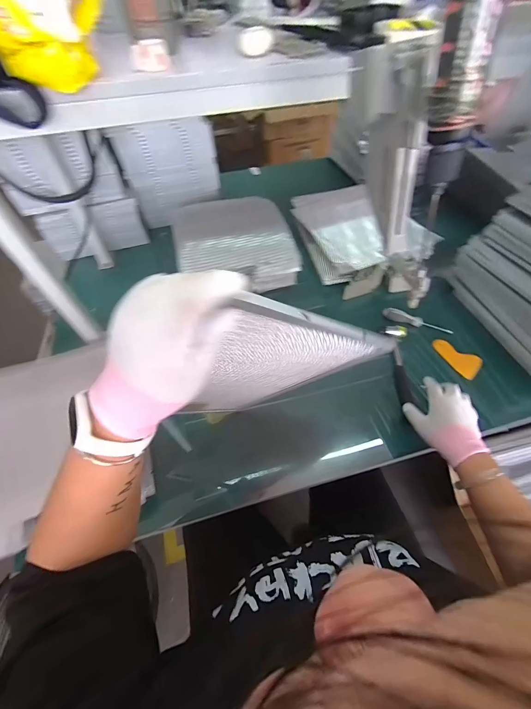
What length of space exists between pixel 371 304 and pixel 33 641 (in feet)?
2.620

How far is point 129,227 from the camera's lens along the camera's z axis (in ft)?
2.795

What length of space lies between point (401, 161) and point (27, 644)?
0.531 metres

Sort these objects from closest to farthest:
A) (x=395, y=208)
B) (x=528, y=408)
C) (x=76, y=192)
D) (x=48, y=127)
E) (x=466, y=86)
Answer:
(x=466, y=86)
(x=395, y=208)
(x=48, y=127)
(x=528, y=408)
(x=76, y=192)

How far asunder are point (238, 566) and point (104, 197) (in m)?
0.968

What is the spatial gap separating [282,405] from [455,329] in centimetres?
49.2

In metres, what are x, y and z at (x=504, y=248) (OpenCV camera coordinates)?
(0.486, -0.214, 0.588)

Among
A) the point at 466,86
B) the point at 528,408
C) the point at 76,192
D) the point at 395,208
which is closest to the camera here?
the point at 466,86

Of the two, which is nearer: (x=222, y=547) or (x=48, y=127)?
(x=48, y=127)

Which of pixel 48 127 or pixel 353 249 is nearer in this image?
pixel 48 127

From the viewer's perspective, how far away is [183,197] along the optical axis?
899 mm

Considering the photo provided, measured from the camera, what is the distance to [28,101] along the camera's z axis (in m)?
0.339

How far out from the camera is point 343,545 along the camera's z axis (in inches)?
12.86

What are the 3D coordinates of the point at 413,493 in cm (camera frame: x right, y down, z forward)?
(46.1, 43.4, 90.2)

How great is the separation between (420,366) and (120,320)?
3.062ft

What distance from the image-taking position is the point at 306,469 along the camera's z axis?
2.371 feet

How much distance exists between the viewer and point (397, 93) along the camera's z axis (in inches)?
9.91

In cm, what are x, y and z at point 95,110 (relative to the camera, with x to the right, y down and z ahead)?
(-22.5, -32.3, 38.3)

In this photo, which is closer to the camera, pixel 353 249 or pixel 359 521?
pixel 359 521

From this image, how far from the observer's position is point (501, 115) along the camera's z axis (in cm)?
130.7

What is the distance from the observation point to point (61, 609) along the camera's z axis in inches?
10.01

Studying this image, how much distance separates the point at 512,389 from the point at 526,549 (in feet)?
1.231

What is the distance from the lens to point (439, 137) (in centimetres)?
23.7
